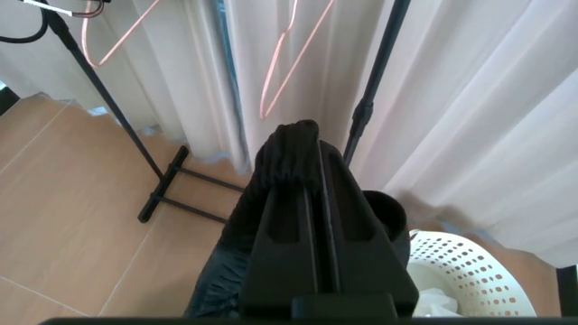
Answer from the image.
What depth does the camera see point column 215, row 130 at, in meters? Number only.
1.243
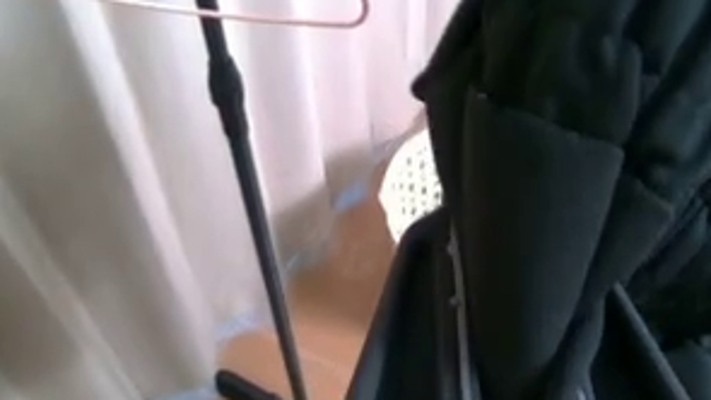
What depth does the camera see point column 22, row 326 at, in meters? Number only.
0.985
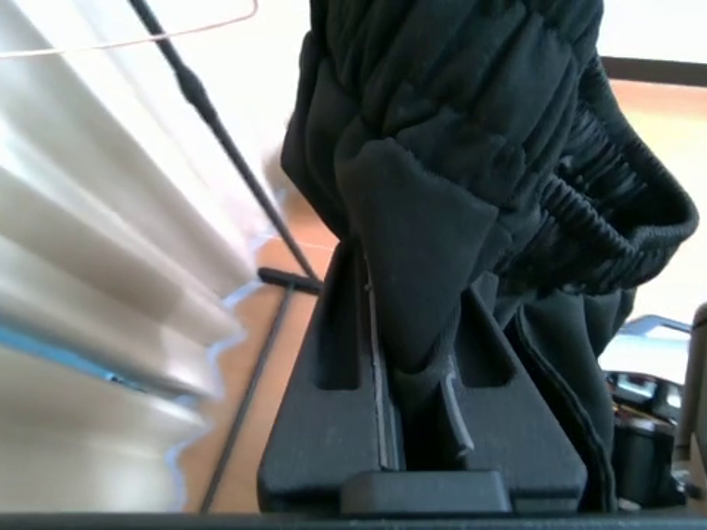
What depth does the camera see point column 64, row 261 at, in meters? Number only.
0.801
